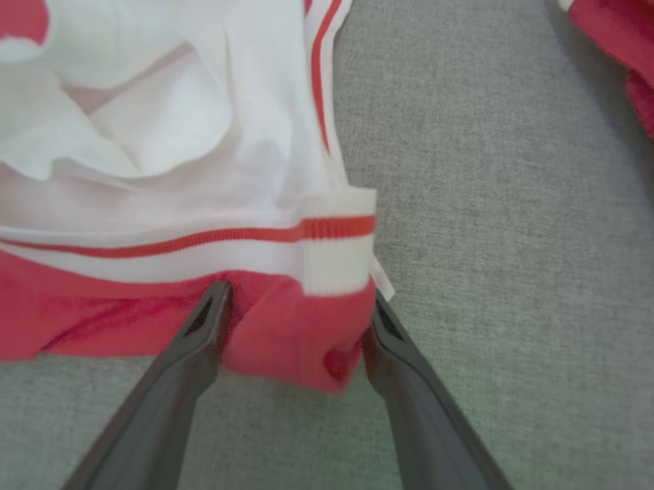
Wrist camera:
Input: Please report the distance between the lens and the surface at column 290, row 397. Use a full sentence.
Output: Measured from the camera, the surface at column 290, row 397 is 9.7 cm away.
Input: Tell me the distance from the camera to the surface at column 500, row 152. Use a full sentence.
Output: The surface at column 500, row 152 has a depth from the camera of 12.2 cm.
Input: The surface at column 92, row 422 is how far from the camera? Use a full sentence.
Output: Along the camera's viewing axis, the surface at column 92, row 422 is 9.1 cm out.
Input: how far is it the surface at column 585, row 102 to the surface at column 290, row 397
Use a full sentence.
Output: As the crow flies, the surface at column 585, row 102 to the surface at column 290, row 397 is 15.1 cm.
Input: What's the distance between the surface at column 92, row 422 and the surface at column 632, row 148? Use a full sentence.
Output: The distance separating the surface at column 92, row 422 and the surface at column 632, row 148 is roughly 20.3 cm.
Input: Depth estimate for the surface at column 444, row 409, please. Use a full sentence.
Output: Along the camera's viewing axis, the surface at column 444, row 409 is 6.8 cm out.
